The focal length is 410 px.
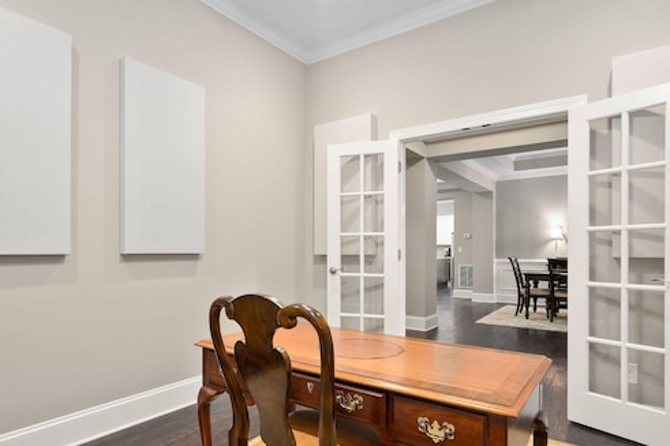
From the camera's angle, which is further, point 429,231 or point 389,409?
point 429,231

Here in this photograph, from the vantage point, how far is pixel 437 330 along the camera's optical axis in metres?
5.86

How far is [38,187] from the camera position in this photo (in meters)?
2.15

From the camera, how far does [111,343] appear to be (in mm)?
2490

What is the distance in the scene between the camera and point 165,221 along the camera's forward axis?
2.81 meters

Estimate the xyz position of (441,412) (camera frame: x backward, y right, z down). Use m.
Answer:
(-1.09, 0.28, 0.50)

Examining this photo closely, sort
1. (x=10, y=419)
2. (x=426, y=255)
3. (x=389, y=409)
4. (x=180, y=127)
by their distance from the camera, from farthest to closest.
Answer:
(x=426, y=255) → (x=180, y=127) → (x=10, y=419) → (x=389, y=409)

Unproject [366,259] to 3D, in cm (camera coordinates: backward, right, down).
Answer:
(-376, 28, 34)

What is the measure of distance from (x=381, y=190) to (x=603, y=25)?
187 centimetres

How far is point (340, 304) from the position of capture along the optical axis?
376 cm

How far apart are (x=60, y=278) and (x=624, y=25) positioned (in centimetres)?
382

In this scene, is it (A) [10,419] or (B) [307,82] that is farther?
(B) [307,82]

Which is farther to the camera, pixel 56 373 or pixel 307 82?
pixel 307 82

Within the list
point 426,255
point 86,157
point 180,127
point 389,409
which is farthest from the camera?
point 426,255

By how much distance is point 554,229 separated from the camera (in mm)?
8889

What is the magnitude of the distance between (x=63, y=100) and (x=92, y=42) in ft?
1.51

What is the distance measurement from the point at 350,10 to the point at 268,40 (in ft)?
2.63

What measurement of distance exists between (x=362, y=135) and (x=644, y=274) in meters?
2.32

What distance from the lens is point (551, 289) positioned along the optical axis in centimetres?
639

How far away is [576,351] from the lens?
2.74m

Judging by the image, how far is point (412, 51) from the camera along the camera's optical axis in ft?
12.2

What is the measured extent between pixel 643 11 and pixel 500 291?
7.09m

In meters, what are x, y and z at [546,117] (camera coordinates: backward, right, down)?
(-3.15, 1.52, -0.75)
